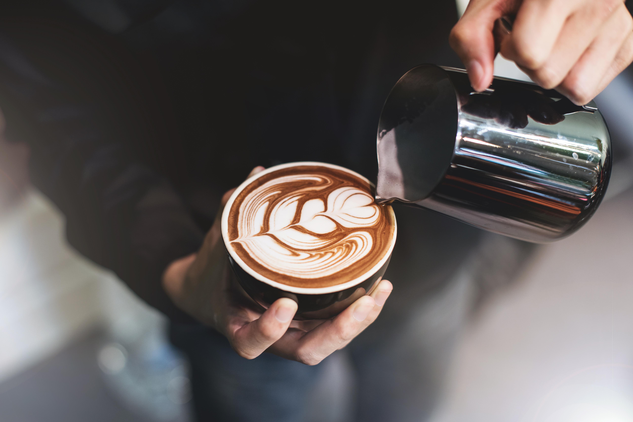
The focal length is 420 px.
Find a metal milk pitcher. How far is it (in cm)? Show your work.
Position in the image: (492, 154)
Edges: (378, 127), (607, 180)
Apparent size = sqrt((607 - 378)^2 + (180 - 127)^2) = 235 px
Physical size: about 12.5 cm
Distance = focal length * physical size / apparent size = 420 * 12.5 / 235 = 22.3 cm
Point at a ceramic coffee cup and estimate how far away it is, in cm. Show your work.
Position in the image: (306, 295)
Edges: (223, 238), (380, 280)
Apparent size = sqrt((380 - 223)^2 + (280 - 238)^2) = 163 px
Physical size: about 8.9 cm
Distance = focal length * physical size / apparent size = 420 * 8.9 / 163 = 22.9 cm
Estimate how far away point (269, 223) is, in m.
0.268
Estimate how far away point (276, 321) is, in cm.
22.1
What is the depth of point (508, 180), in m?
0.217
